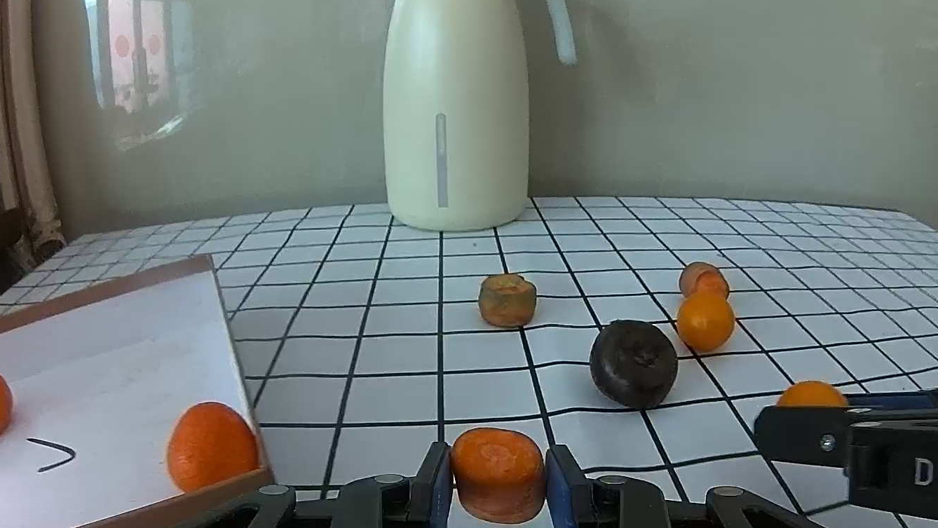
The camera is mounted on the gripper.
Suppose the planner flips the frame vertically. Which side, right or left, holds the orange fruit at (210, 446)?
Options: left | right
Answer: left
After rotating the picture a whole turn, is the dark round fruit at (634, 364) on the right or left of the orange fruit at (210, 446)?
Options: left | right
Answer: right
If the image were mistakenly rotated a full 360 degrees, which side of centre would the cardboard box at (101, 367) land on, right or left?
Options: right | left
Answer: left
